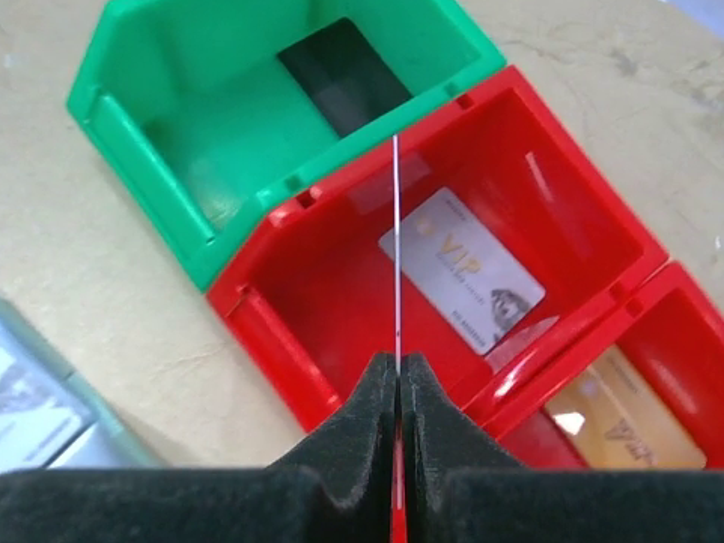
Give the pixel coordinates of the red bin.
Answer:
[319, 286]

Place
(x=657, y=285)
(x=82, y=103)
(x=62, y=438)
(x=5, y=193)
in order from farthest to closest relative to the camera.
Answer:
(x=5, y=193) → (x=82, y=103) → (x=62, y=438) → (x=657, y=285)

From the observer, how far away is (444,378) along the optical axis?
31.3cm

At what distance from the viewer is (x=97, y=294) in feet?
1.02

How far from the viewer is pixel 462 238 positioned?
13.27 inches

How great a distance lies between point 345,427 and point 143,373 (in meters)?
0.23

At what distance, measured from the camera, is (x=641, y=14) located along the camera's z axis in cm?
40.7

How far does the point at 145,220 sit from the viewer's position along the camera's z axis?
1.066 feet

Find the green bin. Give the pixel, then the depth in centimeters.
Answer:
[167,113], 34.0 centimeters

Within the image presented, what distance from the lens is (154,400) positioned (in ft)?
0.97

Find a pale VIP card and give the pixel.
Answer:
[459,271]

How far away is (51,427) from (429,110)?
22.6cm

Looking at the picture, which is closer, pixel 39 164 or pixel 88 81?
pixel 88 81

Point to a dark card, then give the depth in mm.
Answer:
(343,75), 357 mm

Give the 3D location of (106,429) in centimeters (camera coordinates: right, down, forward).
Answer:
(-12.0, 7.5, 28.2)

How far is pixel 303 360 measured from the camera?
26.5cm

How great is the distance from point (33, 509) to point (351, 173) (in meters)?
0.23

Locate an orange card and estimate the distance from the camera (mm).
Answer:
(619, 429), 311 mm

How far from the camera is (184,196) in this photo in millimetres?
282

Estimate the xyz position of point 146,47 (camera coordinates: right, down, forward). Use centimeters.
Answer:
(-10.2, -10.6, 29.2)

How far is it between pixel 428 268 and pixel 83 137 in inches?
7.95

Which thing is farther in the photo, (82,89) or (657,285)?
(82,89)
